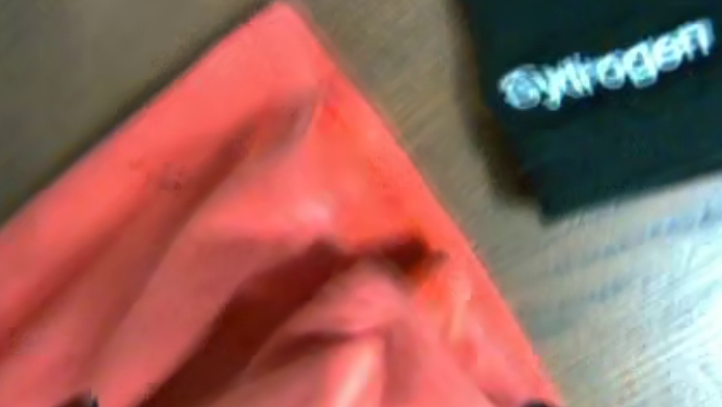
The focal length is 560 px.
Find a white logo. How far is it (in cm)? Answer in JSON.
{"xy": [536, 85], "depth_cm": 14.4}
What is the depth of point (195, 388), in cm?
16.4
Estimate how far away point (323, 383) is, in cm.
14.9
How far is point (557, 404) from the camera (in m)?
0.161
